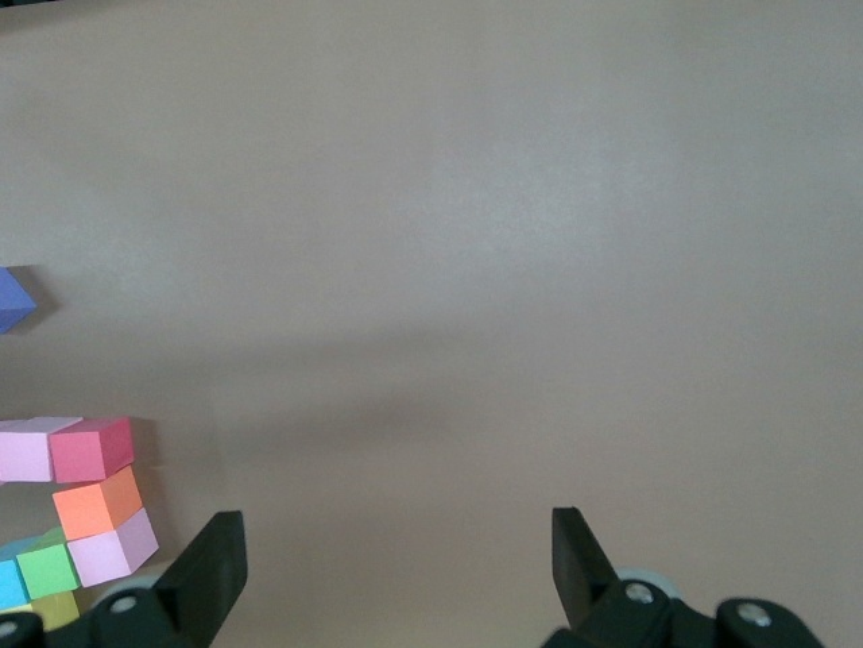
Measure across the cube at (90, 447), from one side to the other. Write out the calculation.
Real span ≈ 7.3 cm
Opposite edges: (88, 420), (93, 480)
Span in pixels = √((93 − 88)² + (480 − 420)²) = 60 px
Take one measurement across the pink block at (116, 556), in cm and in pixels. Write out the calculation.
Real span ≈ 6.0 cm
Opposite edges: (106, 532), (126, 576)
Span in pixels = √((126 − 106)² + (576 − 532)²) = 48 px
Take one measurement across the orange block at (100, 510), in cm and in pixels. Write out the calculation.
Real span ≈ 6.0 cm
Opposite edges: (91, 484), (108, 530)
Span in pixels = √((108 − 91)² + (530 − 484)²) = 49 px
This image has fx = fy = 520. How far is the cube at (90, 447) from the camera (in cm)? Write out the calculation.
Distance = focal length × real span / span in pixels = 520 × 7.3 / 60 = 63.3 cm
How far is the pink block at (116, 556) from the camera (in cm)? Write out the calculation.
Distance = focal length × real span / span in pixels = 520 × 6.0 / 48 = 65.0 cm
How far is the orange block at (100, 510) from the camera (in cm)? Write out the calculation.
Distance = focal length × real span / span in pixels = 520 × 6.0 / 49 = 63.7 cm
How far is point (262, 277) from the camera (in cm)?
63.3
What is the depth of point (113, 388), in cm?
65.6
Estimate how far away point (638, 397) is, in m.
0.634
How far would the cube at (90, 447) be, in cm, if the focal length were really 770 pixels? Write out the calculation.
Distance = focal length × real span / span in pixels = 770 × 7.3 / 60 = 93.7 cm
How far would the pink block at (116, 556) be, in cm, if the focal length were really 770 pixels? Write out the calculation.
Distance = focal length × real span / span in pixels = 770 × 6.0 / 48 = 96.2 cm
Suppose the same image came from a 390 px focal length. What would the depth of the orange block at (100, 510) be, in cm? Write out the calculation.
Distance = focal length × real span / span in pixels = 390 × 6.0 / 49 = 47.8 cm
